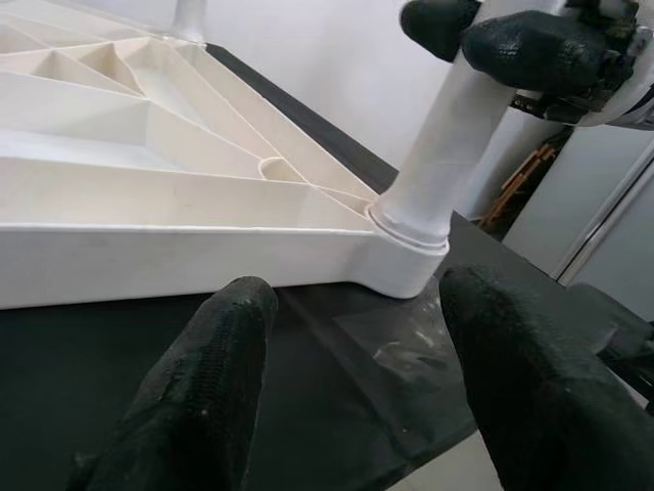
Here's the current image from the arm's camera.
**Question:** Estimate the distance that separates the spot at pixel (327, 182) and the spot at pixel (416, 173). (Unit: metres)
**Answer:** 0.083 meters.

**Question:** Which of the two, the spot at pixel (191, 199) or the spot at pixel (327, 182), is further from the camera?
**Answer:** The spot at pixel (327, 182).

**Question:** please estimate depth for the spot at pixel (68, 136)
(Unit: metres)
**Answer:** 0.274 meters.

